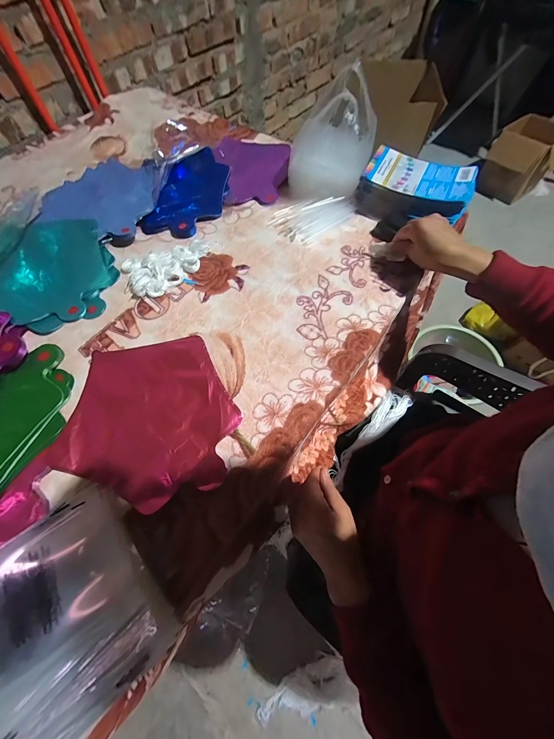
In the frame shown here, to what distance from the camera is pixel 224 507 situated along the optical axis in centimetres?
31.8

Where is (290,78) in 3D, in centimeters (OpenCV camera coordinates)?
(6.2, -128.7, 120.0)

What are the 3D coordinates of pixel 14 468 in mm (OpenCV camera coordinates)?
(-328, 123, 339)

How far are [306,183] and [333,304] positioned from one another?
0.278 m

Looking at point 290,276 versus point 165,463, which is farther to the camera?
point 290,276

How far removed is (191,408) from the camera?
372mm

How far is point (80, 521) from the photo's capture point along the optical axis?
303mm

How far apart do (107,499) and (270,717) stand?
0.972 meters

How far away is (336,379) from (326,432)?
0.179 meters

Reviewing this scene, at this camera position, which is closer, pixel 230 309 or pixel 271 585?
pixel 230 309

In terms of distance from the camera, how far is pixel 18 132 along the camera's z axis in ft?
2.349

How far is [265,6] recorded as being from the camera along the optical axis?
0.936 meters

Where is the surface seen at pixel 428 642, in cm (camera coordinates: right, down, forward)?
(14.3, 25.6, 25.4)

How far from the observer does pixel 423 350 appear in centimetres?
59.3

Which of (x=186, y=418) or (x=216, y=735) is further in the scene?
(x=216, y=735)

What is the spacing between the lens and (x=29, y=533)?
0.989 ft

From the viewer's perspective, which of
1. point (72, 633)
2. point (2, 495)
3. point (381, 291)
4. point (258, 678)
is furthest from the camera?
point (258, 678)

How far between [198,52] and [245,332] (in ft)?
3.646

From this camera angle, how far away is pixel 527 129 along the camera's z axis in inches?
65.14

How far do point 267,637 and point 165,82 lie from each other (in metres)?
1.800

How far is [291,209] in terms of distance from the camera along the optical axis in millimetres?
537

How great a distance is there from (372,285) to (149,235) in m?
0.436

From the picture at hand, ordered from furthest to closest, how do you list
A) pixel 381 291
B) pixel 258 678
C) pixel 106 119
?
1. pixel 258 678
2. pixel 106 119
3. pixel 381 291
